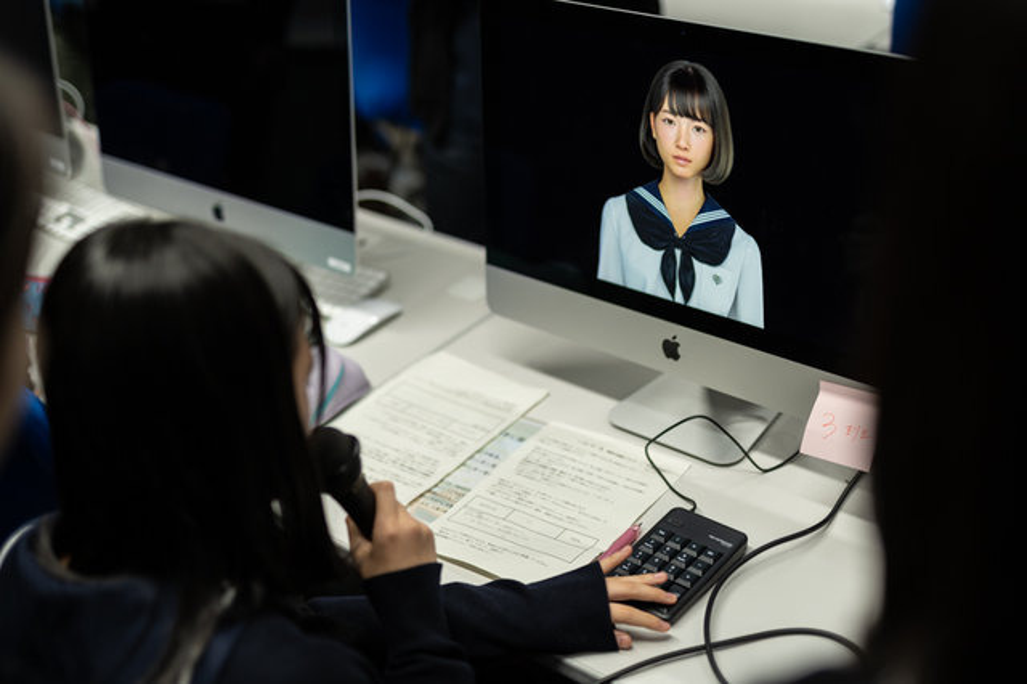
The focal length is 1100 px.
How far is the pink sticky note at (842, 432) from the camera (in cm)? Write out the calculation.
Edges: (852, 387), (833, 463)
True size ≈ 9.2 cm
Size in pixels = √((852 - 833)² + (463 - 387)²) = 78 px
Depth = focal length · true size / size in pixels = 1100 · 9.2 / 78 = 129.7 cm
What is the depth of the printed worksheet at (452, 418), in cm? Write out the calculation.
Edges: (368, 479), (502, 375)
True size ≈ 22.9 cm
Size in pixels = √((502 - 368)² + (479 - 375)²) = 170 px
Depth = focal length · true size / size in pixels = 1100 · 22.9 / 170 = 148.2 cm
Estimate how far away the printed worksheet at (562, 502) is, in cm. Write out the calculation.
Edges: (480, 571), (627, 442)
True size ≈ 23.3 cm
Size in pixels = √((627 - 480)² + (571 - 442)²) = 196 px
Depth = focal length · true size / size in pixels = 1100 · 23.3 / 196 = 130.8 cm
